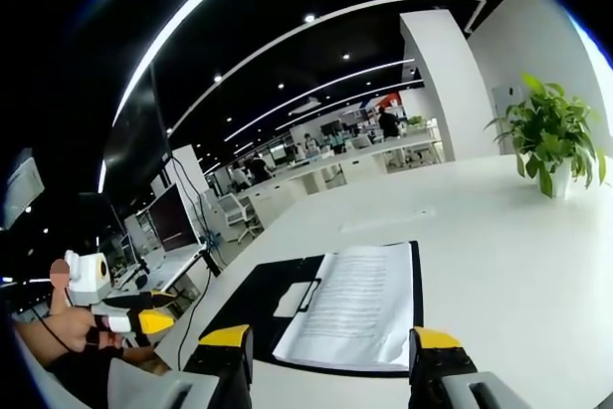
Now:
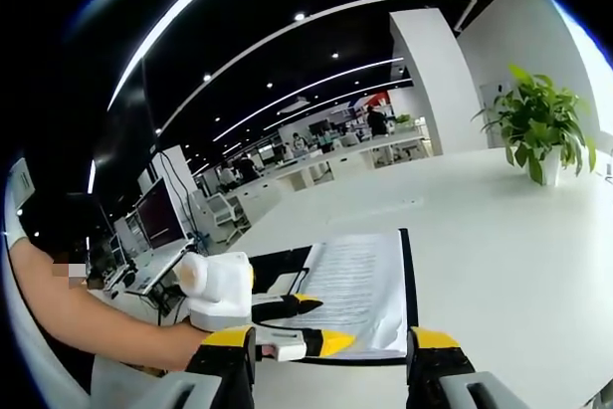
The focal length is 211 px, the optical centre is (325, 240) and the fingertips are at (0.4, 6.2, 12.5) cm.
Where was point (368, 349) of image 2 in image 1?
[375, 362]
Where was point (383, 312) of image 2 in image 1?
[390, 327]
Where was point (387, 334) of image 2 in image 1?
[393, 349]
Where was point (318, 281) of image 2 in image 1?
[330, 292]
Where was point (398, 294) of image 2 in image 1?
[406, 308]
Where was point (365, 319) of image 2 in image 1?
[373, 334]
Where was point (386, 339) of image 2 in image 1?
[391, 354]
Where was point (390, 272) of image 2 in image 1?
[399, 286]
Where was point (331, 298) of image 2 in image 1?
[341, 310]
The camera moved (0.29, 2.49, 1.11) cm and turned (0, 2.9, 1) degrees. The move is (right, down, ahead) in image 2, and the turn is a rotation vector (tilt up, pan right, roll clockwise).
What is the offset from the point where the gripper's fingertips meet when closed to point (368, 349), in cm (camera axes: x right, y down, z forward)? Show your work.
In image 1: (375, 362)
Lens distortion: too large to triangulate
Estimated depth ≈ 22.5 cm
Right of the camera ≈ 5.2 cm
Down from the camera ≈ 13.2 cm
From the fingertips = (right, down, depth) - fingertips = (5.2, 13.2, 22.5) - (0.4, 6.2, 12.5) = (4.8, 7.0, 10.0) cm
Would the fingertips close on that exact spot? no
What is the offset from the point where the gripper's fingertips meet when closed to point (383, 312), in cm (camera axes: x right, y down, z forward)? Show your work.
In image 1: (390, 327)
Lens distortion: too large to triangulate
Estimated depth ≈ 26.7 cm
Right of the camera ≈ 7.9 cm
Down from the camera ≈ 9.9 cm
From the fingertips = (right, down, depth) - fingertips = (7.9, 9.9, 26.7) - (0.4, 6.2, 12.5) = (7.5, 3.7, 14.2) cm
Would the fingertips close on that exact spot? no
